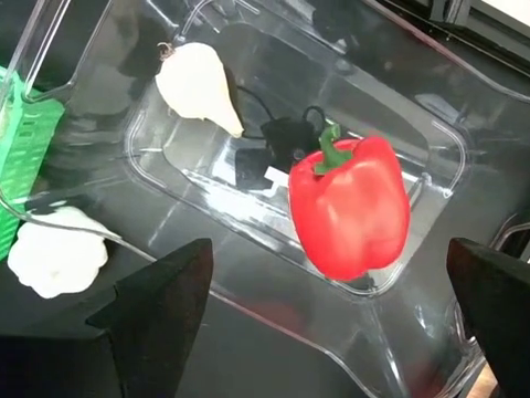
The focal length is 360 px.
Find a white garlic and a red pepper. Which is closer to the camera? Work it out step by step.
White garlic: pixel (199, 90), depth ~ 22.8 cm
Red pepper: pixel (348, 210), depth ~ 19.9 cm
Compare the depths: 19.9 < 22.8
Answer: red pepper
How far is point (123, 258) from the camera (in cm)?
27.5
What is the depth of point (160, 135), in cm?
26.0
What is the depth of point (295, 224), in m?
0.222
